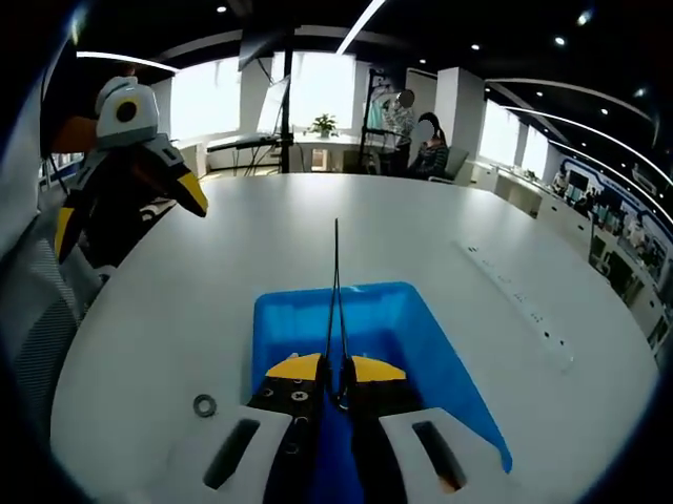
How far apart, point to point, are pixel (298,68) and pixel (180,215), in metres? 4.223 metres
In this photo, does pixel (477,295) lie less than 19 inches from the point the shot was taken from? yes
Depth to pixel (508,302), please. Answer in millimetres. 229 millimetres
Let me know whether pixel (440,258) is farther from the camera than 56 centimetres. no
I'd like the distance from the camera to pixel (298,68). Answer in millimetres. 2923 millimetres
